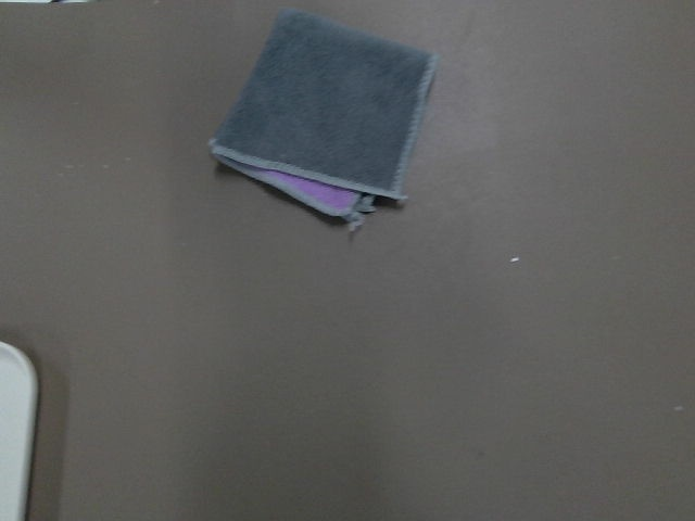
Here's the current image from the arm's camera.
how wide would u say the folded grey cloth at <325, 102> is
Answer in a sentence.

From the image, the width of the folded grey cloth at <325, 102> is estimated at 13.6 cm.

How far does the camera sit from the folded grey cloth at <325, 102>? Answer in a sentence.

The estimated depth of the folded grey cloth at <325, 102> from the camera is 37.0 cm.

